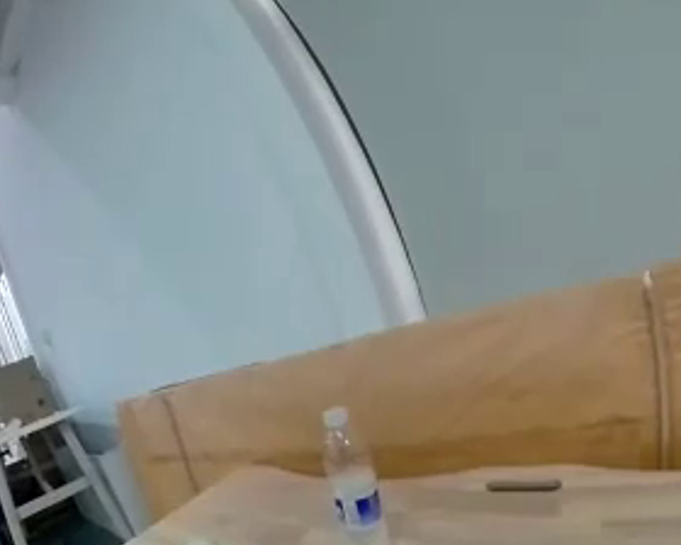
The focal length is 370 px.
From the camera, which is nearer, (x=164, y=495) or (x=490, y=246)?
(x=490, y=246)

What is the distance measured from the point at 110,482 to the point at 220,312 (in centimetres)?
104.7

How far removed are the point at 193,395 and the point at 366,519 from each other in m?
0.765

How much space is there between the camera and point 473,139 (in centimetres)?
85.6

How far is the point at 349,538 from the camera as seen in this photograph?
448 millimetres

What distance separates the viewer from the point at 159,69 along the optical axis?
991 mm

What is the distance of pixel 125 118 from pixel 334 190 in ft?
2.604

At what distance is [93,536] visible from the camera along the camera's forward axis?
1.352 metres

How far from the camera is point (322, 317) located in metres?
0.847

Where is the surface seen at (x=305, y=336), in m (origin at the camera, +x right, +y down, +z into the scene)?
(-0.077, 0.147, 0.877)

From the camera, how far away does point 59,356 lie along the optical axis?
5.565ft

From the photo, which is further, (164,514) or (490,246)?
(164,514)

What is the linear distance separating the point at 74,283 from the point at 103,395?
59.0cm

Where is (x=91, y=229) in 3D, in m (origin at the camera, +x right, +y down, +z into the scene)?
(-0.962, -0.235, 1.302)

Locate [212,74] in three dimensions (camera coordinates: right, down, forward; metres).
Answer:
(-0.271, -0.509, 0.901)

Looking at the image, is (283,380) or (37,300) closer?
(283,380)

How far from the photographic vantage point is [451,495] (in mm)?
582

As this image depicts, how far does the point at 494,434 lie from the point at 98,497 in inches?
60.31

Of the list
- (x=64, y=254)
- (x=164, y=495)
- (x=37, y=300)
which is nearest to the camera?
(x=164, y=495)

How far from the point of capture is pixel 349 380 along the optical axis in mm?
780

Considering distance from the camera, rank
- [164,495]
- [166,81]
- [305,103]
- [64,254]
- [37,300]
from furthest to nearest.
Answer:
1. [37,300]
2. [64,254]
3. [164,495]
4. [166,81]
5. [305,103]

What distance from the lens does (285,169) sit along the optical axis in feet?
2.769

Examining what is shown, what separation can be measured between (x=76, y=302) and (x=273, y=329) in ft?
3.918
